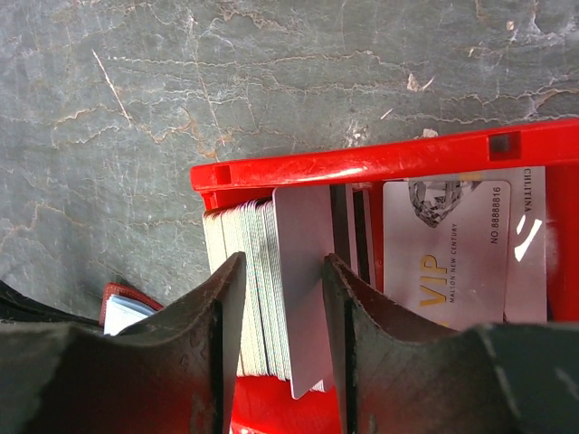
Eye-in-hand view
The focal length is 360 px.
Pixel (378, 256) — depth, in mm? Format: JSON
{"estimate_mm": 172}
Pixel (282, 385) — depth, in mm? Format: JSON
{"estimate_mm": 163}
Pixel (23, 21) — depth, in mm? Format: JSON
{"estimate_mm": 304}
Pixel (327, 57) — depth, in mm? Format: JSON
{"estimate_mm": 183}
